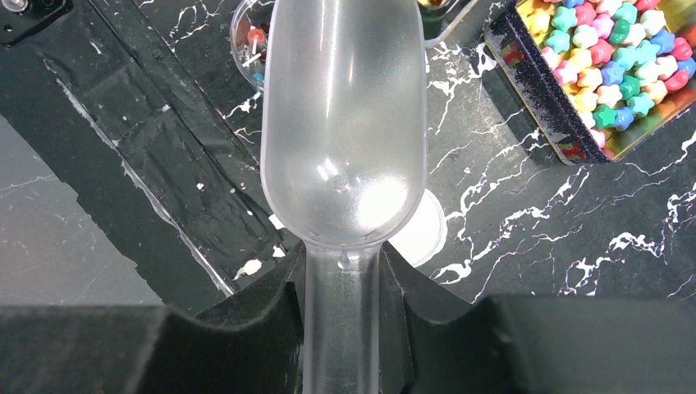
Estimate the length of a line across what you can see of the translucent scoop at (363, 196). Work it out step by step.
Physical size ~ 5.4 cm
Endpoints: (266, 196), (421, 196)
Apparent size = 421 - 266 = 155 px
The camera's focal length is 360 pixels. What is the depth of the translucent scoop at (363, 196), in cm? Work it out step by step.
Distance = focal length * physical size / apparent size = 360 * 5.4 / 155 = 12.5 cm
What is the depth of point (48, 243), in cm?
31.9
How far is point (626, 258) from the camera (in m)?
0.39
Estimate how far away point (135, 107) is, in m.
0.32
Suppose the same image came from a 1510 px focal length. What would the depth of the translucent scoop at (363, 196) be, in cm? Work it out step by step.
Distance = focal length * physical size / apparent size = 1510 * 5.4 / 155 = 52.6 cm
